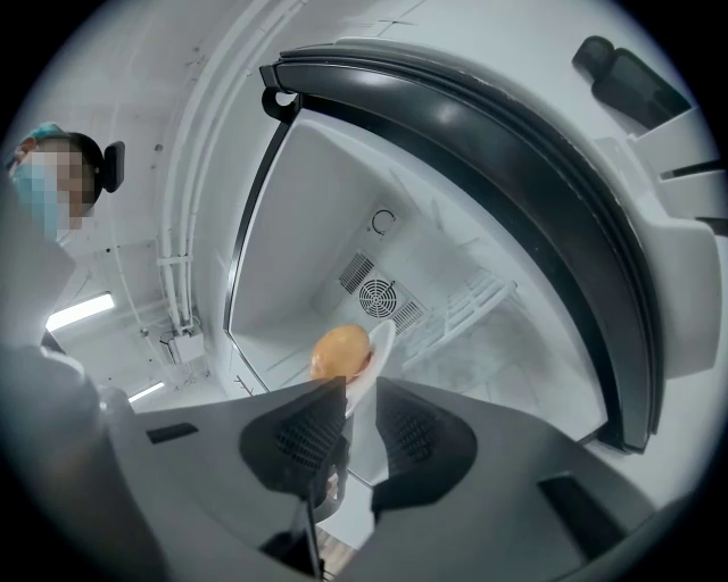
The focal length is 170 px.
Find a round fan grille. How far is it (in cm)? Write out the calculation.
Pixel: (378, 298)
Edge pixels: (378, 280), (378, 317)
Size in pixels = 317 - 280 = 37 px
True size ~ 8.0 cm
Depth = focal length * true size / size in pixels = 170 * 8.0 / 37 = 36.8 cm
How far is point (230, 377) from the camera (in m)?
2.66
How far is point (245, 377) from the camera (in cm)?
202.7
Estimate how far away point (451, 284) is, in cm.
28.4
